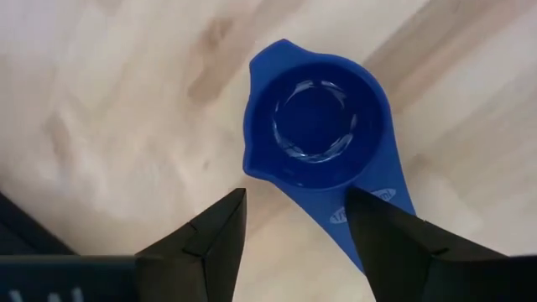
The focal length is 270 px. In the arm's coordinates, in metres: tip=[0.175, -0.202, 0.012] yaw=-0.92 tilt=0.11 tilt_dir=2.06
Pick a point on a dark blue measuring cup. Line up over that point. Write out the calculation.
Dark blue measuring cup: pixel (320, 137)
Spot straight below the gripper: (295, 199)
Error right in the image ≈ 0.009 m
Error up in the image ≈ 0.022 m
Image right, in the arm's axes = (cos(yaw), sin(yaw)) = (cos(-0.92), sin(-0.92)) = (0.606, -0.796)
Image up, in the arm's axes = (-sin(yaw), cos(yaw)) = (0.796, 0.606)
Move = error right × image right + error up × image up = 0.009 × (0.606, -0.796) + 0.022 × (0.796, 0.606) = (0.023, 0.006) m
Goal = tip + move = (0.175, -0.202) + (0.023, 0.006) = (0.198, -0.196) m
Distance to move = √(0.023² + 0.006²) = 0.024 m
Lined up already (within 0.02 m)? 0.024 ≥ 0.02, so no
